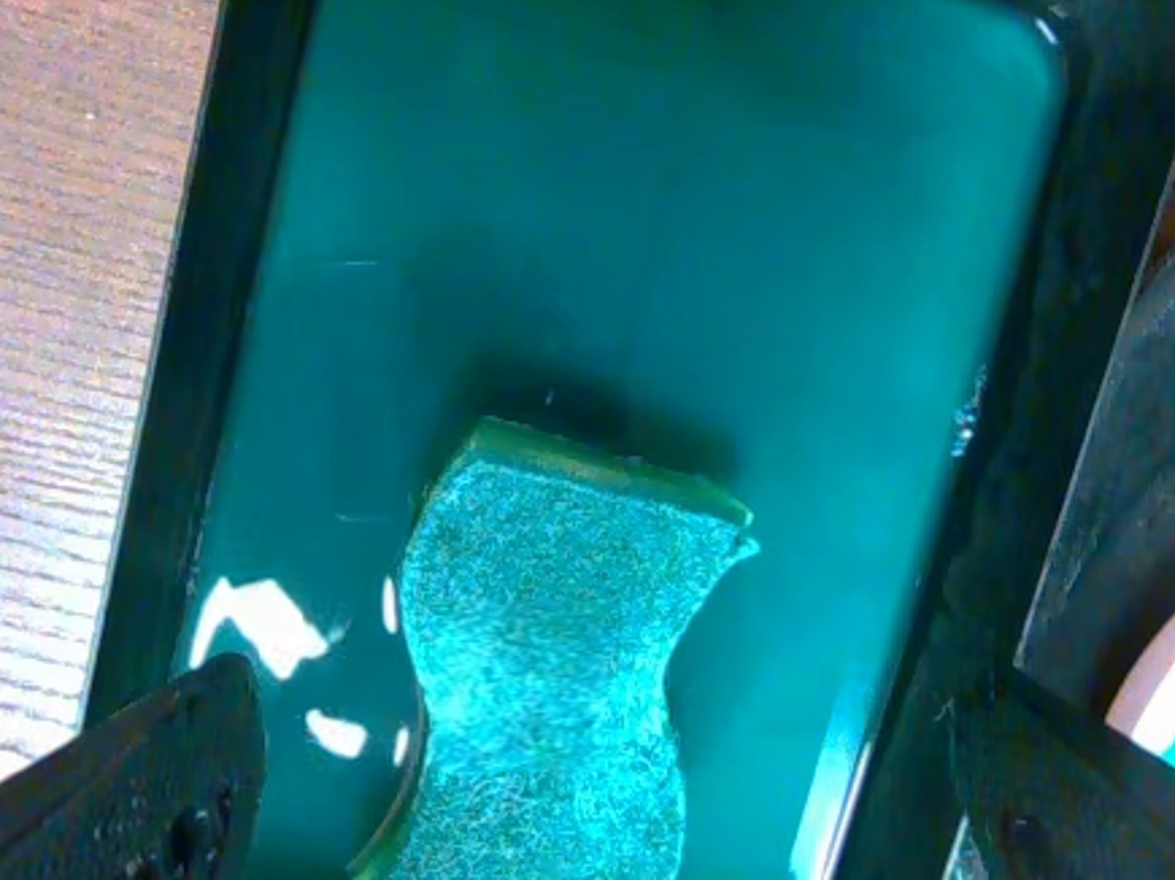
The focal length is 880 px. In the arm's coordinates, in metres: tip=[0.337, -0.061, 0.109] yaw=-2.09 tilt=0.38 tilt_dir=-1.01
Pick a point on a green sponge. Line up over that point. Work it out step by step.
Green sponge: pixel (579, 543)
Where the gripper would land: (527, 503)
Error right in the image: about 0.011 m
Error up in the image: about -0.010 m
Image right, in the arm's axes = (cos(yaw), sin(yaw)) = (cos(-2.09), sin(-2.09)) = (-0.496, -0.868)
Image up, in the arm's axes = (-sin(yaw), cos(yaw)) = (0.868, -0.496)
Move = error right * image right + error up * image up = 0.011 * (-0.496, -0.868) + (-0.010) * (0.868, -0.496) = (-0.014, -0.005) m
New position = tip + move = (0.337, -0.061) + (-0.014, -0.005) = (0.323, -0.066) m
Length of the move = sqrt((-0.014)^2 + (-0.005)^2) = 0.015 m
Lined up to begin with (within 0.02 m)? 0.015 < 0.02, so yes
